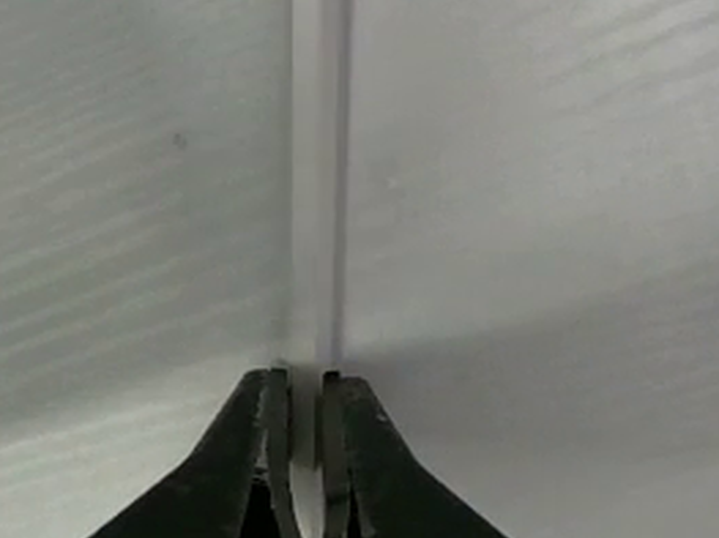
What is the depth value of pixel [635, 367] (cm)?
About 15 centimeters
Work out how far pixel [632, 451] is from pixel [94, 148]. (in cm)
About 9 centimeters
Tell me how far into the scene pixel [665, 260] sits, measured from the camera. (in cm)
About 14 centimeters
Is pixel [80, 102] more distant from the camera than 9.7 centimeters?
Yes
